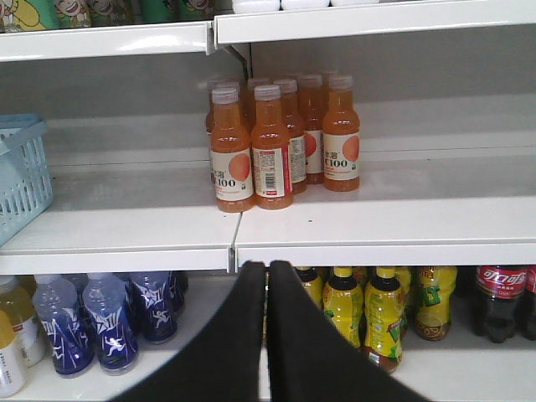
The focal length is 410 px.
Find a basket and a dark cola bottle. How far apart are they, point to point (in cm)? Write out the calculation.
Basket: at (21, 176), depth ~ 66.0 cm
Dark cola bottle: at (500, 302), depth ~ 73.1 cm
Gap across the image ~ 82.9 cm
Depth gap = 73.1 - 66.0 = 7.1 cm
Straight-line distance = sqrt(gap across the image**2 + depth gap**2) = sqrt(82.9**2 + 7.1**2) = 83.2 cm
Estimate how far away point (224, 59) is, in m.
0.824
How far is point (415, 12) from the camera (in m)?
0.441
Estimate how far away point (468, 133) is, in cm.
83.5
